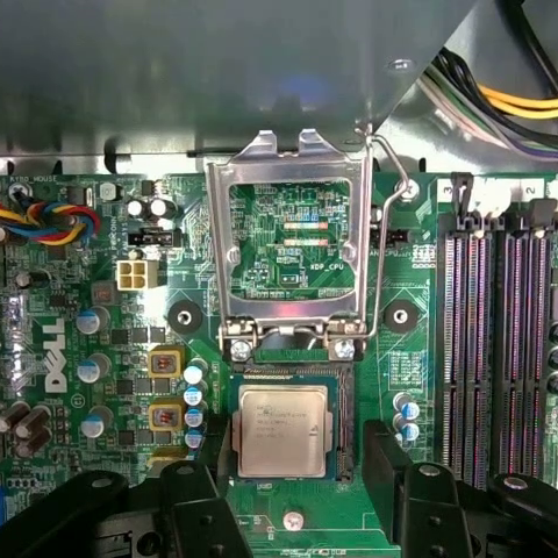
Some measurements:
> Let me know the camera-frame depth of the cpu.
15.6 centimetres
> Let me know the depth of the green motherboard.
16.1 centimetres
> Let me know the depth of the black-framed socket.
16.1 centimetres
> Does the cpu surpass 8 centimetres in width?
No
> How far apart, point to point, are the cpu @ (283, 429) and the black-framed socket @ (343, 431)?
2.2 centimetres
